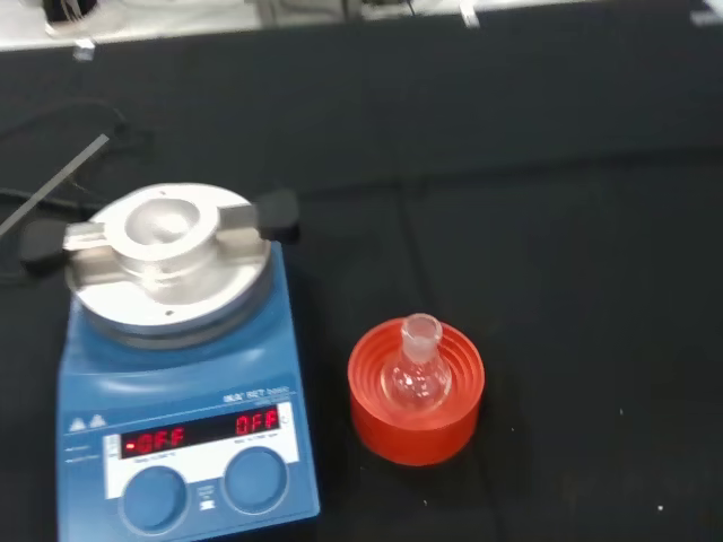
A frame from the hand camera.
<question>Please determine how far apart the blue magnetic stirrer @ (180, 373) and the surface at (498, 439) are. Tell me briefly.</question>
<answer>Best guess: 22.9 centimetres.</answer>
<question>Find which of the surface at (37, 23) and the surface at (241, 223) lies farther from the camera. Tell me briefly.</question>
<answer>The more distant is the surface at (37, 23).</answer>
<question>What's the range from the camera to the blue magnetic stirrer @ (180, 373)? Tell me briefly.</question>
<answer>Close to 46.7 centimetres.</answer>
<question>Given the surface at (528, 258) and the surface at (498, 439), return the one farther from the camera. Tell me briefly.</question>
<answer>It would be the surface at (528, 258).</answer>
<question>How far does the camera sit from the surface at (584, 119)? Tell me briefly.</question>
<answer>76.8 centimetres from the camera.</answer>
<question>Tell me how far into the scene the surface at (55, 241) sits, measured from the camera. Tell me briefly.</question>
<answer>Roughly 47.6 centimetres from the viewpoint.</answer>
